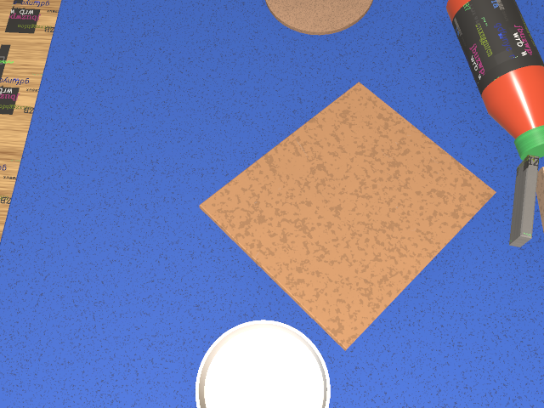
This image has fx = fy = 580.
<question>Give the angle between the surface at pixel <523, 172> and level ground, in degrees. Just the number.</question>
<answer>89</answer>
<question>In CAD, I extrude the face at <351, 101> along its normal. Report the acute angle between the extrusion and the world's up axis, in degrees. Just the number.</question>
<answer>13</answer>
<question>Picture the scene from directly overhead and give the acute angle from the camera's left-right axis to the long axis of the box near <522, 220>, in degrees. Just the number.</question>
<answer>77</answer>
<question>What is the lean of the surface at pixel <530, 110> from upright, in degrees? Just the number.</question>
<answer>64</answer>
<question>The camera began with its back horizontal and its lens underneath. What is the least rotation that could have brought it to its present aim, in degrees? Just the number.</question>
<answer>20</answer>
